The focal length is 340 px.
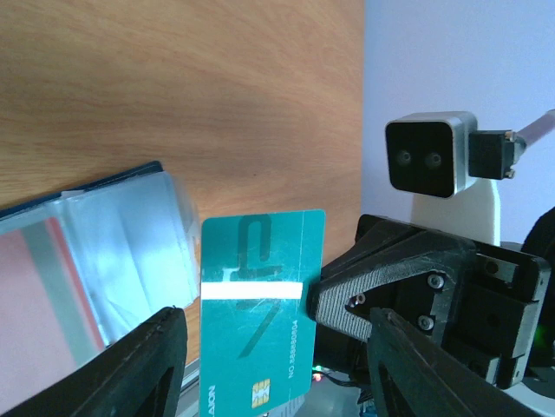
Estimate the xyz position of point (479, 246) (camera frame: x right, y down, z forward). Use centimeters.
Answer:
(10.5, 2.1, 17.3)

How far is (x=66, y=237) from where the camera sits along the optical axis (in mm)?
181

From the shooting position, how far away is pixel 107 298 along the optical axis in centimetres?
20.3

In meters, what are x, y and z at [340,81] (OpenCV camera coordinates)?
(0.109, -0.206, 0.561)

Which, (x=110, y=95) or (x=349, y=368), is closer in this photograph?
(x=110, y=95)

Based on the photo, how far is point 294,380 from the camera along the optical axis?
14.6cm

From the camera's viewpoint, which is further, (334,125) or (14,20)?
(334,125)

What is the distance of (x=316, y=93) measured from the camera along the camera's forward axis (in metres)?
0.479

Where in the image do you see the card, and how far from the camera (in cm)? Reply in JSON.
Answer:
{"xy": [261, 304], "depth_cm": 12.9}

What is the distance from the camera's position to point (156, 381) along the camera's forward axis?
0.081 m

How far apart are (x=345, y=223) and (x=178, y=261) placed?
0.434m

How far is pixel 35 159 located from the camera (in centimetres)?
17.6

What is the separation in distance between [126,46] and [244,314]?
191mm

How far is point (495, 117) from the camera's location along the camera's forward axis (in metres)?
0.598

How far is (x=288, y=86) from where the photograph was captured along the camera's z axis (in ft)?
1.336

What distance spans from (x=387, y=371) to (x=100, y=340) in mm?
181

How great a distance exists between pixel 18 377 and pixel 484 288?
23.1 cm

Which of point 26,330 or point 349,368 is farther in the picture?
point 349,368
